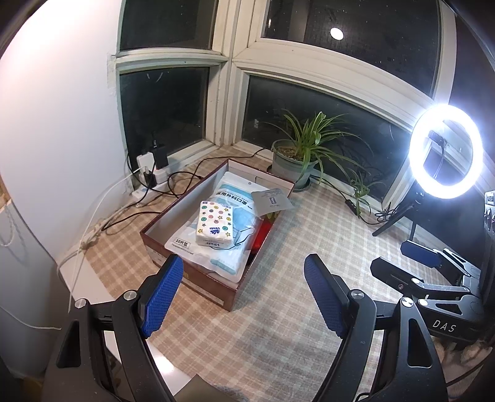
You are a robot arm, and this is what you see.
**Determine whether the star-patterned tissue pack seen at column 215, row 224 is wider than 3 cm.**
Yes.

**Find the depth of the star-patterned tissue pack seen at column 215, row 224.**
Roughly 27.6 cm.

